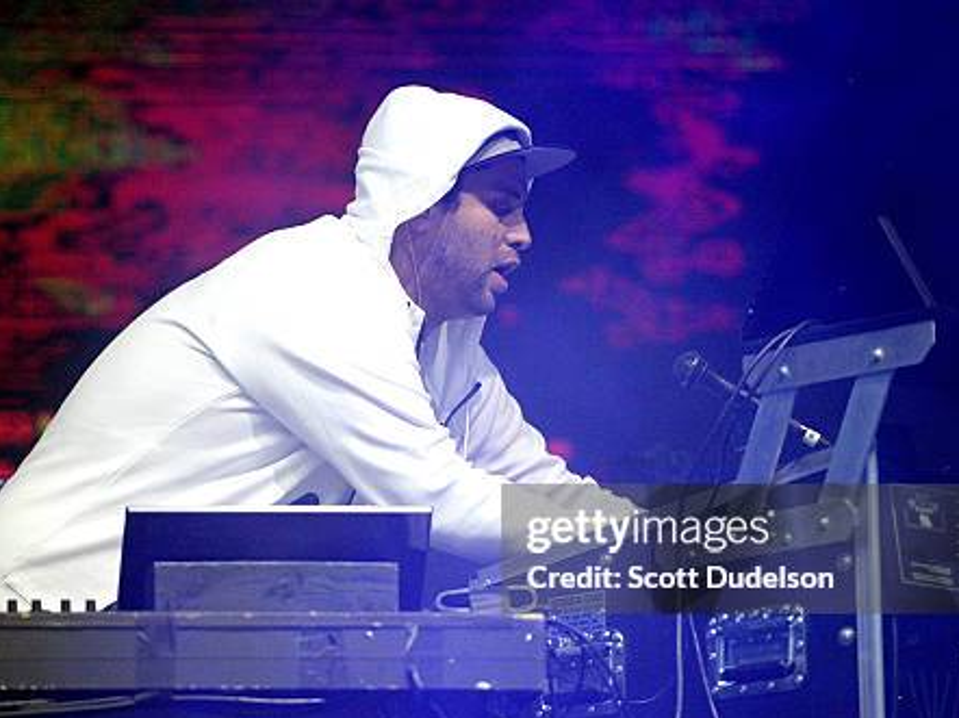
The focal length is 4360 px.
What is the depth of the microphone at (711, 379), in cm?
665.6
